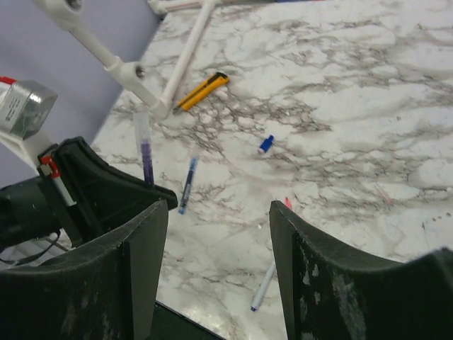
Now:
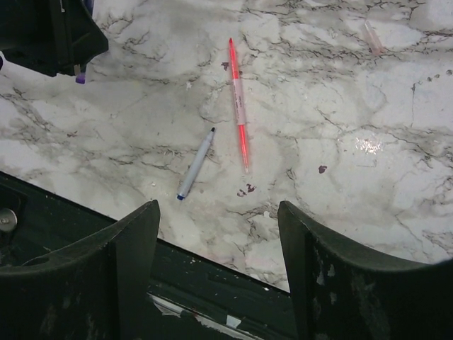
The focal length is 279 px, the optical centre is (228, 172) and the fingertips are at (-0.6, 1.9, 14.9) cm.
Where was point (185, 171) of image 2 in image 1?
[256, 289]
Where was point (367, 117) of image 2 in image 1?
[391, 248]
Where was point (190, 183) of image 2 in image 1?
[260, 298]
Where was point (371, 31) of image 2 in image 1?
[381, 189]
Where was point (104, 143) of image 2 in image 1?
[200, 266]
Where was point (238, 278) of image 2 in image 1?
out of view
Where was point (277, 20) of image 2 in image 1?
[316, 184]
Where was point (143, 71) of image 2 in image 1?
[229, 218]
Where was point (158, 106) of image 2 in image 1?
[239, 241]
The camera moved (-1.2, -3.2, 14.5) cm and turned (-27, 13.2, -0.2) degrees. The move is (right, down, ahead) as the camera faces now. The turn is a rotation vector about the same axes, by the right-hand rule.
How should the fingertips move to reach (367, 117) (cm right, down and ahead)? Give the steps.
Same point in image 1: (391, 248)
Lens distortion: small
Without the rotation = (391, 248) rotated by (27, -13.2, 0.2) degrees = (312, 113)
Disparity in x = 312 − 367 = -55 px
Pixels from centre = 312 − 228 = 84 px
Depth = (focal length × move right − pixels from centre × move ahead) ÷ disparity = (279 × (-1.2) − 84 × 14.5) ÷ (-55) = (-334.8 − 1218) ÷ (-55) = -1552.8 ÷ (-55) = 28.2 cm
Right of the camera = (x − centre x) × depth ÷ focal length = (367 − 228) × 28.2 ÷ 279 = 14.0 cm
Down from the camera = (y − centre y) × depth ÷ focal length = (117 − 172) × 28.2 ÷ 279 = -5.6 cm
Offset = (right, down, depth) − fingertips = (14.0, -5.6, 28.2) − (-0.6, 1.9, 14.9) = (14.6, -7.5, 13.3) cm
Would closing now pinch that exact spot? no
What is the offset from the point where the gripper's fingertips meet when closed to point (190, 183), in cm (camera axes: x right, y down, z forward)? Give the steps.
Same point in image 1: (260, 298)
Lens distortion: small, but the parallax is too slight for a reliable depth
Depth by eye ≈ 30.8 cm
Right of the camera = (x − centre x) × depth ÷ focal length = (190 − 228) × 30.8 ÷ 279 = -4.2 cm
Down from the camera = (y − centre y) × depth ÷ focal length = (183 − 172) × 30.8 ÷ 279 = 1.2 cm
Offset = (right, down, depth) − fingertips = (-4.2, 1.2, 30.8) − (-0.6, 1.9, 14.9) = (-3.6, -0.7, 15.9) cm
Would closing now pinch that exact spot? no
